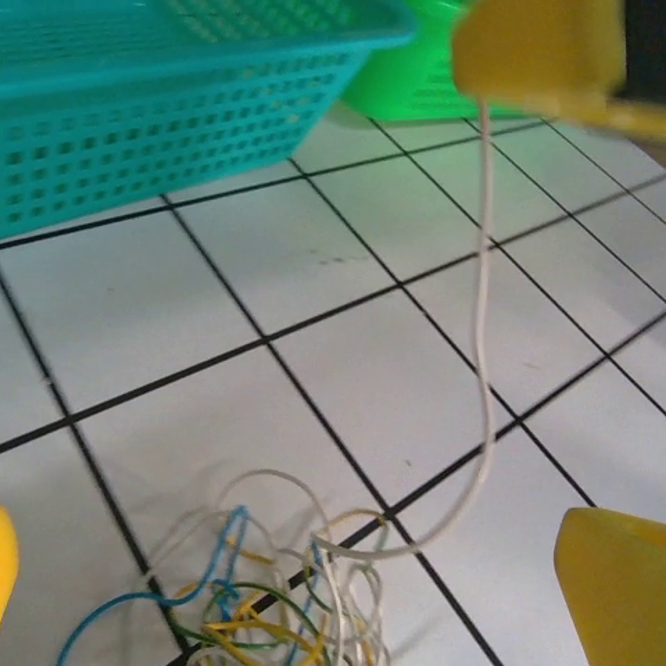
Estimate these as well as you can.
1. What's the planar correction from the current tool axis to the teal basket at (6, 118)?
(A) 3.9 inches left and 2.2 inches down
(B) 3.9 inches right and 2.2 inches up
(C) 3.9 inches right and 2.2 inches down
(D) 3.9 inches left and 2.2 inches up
D
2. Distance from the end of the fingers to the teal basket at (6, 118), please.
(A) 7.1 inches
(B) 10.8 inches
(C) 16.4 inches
A
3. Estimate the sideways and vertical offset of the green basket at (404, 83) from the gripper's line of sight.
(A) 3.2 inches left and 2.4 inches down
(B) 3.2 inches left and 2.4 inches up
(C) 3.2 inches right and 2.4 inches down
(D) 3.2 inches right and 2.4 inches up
D
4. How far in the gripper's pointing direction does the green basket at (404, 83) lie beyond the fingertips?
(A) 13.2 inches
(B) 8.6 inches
A
